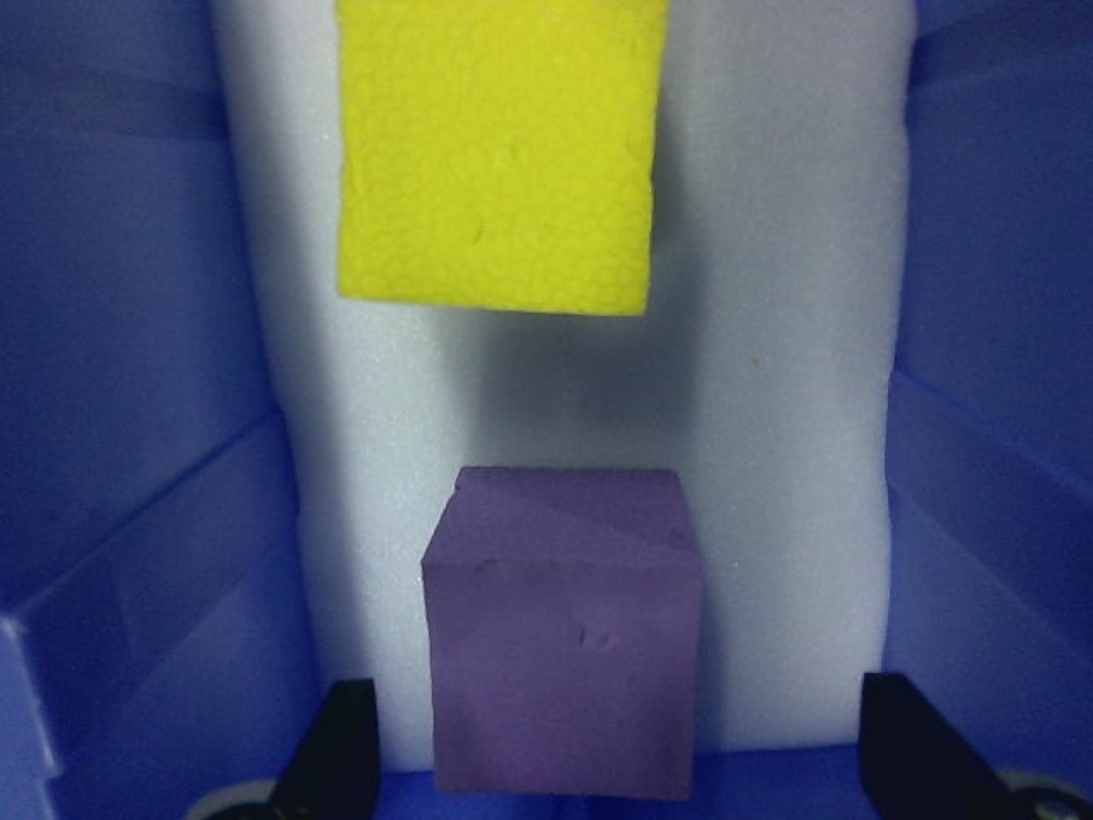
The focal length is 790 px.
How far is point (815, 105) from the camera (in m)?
0.199
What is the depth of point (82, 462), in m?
0.147
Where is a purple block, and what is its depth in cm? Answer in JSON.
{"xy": [566, 632], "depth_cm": 17.1}
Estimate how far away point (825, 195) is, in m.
0.205
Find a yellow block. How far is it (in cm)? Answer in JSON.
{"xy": [499, 152], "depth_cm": 14.5}
